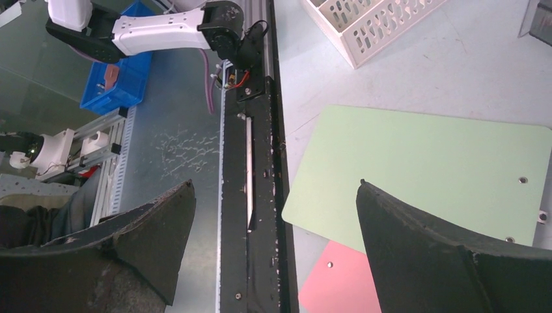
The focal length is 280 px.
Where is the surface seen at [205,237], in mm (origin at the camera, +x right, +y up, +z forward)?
(-142, -157, 544)

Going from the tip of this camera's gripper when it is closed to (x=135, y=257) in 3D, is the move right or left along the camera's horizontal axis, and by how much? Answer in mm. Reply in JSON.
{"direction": "left", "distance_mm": 43}

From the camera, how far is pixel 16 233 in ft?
2.902

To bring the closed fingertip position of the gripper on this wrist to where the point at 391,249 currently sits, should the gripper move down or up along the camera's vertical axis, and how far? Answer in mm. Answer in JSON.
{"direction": "down", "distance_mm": 18}

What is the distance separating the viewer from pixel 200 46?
55.4cm

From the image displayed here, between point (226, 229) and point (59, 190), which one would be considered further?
point (59, 190)

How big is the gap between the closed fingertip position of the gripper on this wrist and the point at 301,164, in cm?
33.9

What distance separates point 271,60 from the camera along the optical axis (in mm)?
611

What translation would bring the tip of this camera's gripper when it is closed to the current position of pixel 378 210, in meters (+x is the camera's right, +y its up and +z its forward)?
(0.043, -0.005, -0.033)

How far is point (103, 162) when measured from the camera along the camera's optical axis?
2.727 feet

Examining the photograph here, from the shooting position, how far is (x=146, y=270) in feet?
0.306

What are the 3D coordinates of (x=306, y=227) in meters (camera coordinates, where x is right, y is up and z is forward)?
(0.044, -0.111, 0.440)

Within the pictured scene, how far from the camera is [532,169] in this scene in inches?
12.76

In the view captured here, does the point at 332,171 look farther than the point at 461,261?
Yes

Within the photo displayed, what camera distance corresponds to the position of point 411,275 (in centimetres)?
8.9

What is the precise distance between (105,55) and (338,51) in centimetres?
47.2

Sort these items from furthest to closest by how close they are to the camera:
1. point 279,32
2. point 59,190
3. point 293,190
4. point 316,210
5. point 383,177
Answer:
point 59,190 > point 279,32 > point 293,190 > point 316,210 > point 383,177

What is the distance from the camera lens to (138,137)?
2.532 ft

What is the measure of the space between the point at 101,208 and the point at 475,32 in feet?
2.970

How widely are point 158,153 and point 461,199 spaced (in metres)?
0.642

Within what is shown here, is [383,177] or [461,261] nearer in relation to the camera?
[461,261]

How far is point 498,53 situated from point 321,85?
264 mm

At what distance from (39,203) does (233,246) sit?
1.022m

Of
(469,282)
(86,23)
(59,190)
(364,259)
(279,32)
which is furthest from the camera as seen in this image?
(59,190)

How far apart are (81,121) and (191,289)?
5.159 ft

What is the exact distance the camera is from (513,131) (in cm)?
34.7

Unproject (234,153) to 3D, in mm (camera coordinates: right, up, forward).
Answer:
(-89, 6, 575)
